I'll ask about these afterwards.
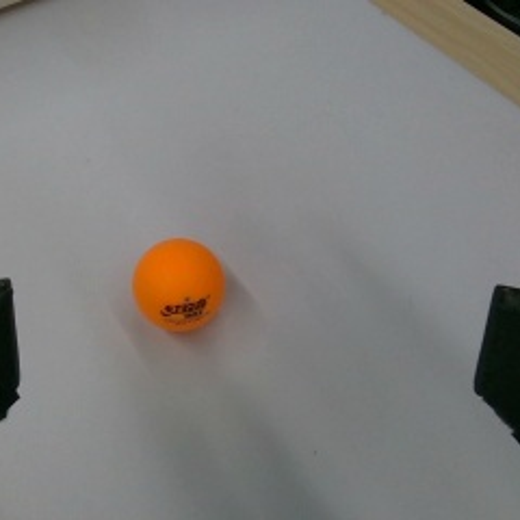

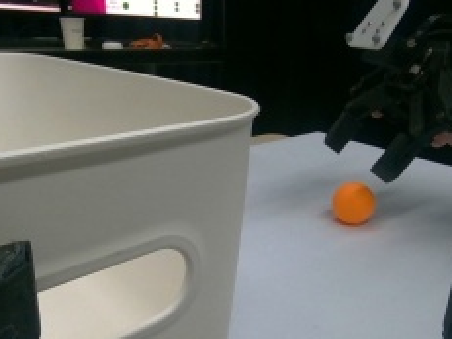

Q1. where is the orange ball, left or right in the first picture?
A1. Left.

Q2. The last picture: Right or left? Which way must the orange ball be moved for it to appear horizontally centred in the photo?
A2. Left.

